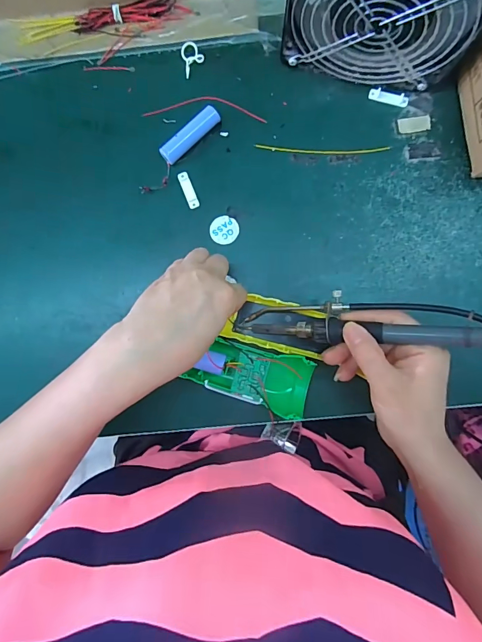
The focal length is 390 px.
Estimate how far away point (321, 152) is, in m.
0.372
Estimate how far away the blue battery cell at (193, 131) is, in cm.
37.7
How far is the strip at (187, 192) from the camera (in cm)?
37.9
